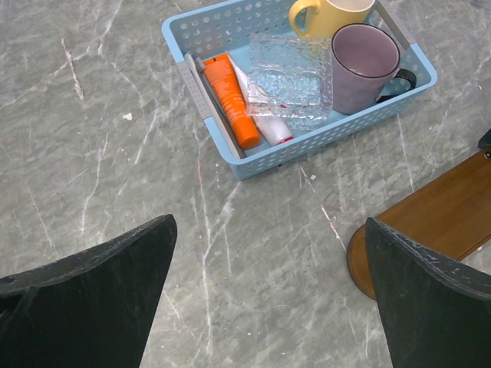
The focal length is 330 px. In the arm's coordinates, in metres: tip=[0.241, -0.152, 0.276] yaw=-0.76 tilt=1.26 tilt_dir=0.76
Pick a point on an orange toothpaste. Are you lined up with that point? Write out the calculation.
Orange toothpaste: pixel (219, 70)
Spot straight below the gripper: (244, 280)
Gap right in the image ~ -0.049 m
Gap up in the image ~ 0.269 m
Image right, in the arm's axes = (cos(yaw), sin(yaw)) = (cos(-0.76), sin(-0.76)) = (0.725, -0.689)
Image up, in the arm's axes = (-sin(yaw), cos(yaw)) = (0.689, 0.725)
Move = gap right * image right + gap up * image up = -0.049 * (0.725, -0.689) + 0.269 * (0.689, 0.725) = (0.150, 0.229) m
New position = tip + move = (0.241, -0.152) + (0.150, 0.229) = (0.391, 0.077) m
Distance to move = sqrt(0.150**2 + 0.229**2) = 0.274 m
Lined up (within 0.02 m)? 0.274 >= 0.02, so no
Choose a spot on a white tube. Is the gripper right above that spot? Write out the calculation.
White tube: pixel (272, 126)
Spot straight below the gripper: (244, 280)
Gap right in the image ~ 0.025 m
Gap up in the image ~ 0.188 m
Image right, in the arm's axes = (cos(yaw), sin(yaw)) = (cos(-0.76), sin(-0.76)) = (0.725, -0.689)
Image up, in the arm's axes = (-sin(yaw), cos(yaw)) = (0.689, 0.725)
Move = gap right * image right + gap up * image up = 0.025 * (0.725, -0.689) + 0.188 * (0.689, 0.725) = (0.148, 0.119) m
New position = tip + move = (0.241, -0.152) + (0.148, 0.119) = (0.389, -0.033) m
Distance to move = sqrt(0.148**2 + 0.119**2) = 0.190 m
Lined up (within 0.02 m)? 0.190 >= 0.02, so no
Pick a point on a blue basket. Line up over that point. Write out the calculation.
Blue basket: pixel (207, 32)
Spot straight below the gripper: (244, 280)
Gap right in the image ~ -0.067 m
Gap up in the image ~ 0.313 m
Image right, in the arm's axes = (cos(yaw), sin(yaw)) = (cos(-0.76), sin(-0.76)) = (0.725, -0.689)
Image up, in the arm's axes = (-sin(yaw), cos(yaw)) = (0.689, 0.725)
Move = gap right * image right + gap up * image up = -0.067 * (0.725, -0.689) + 0.313 * (0.689, 0.725) = (0.167, 0.273) m
New position = tip + move = (0.241, -0.152) + (0.167, 0.273) = (0.408, 0.121) m
Distance to move = sqrt(0.167**2 + 0.273**2) = 0.320 m
Already lined up (within 0.02 m)? 0.320 >= 0.02, so no
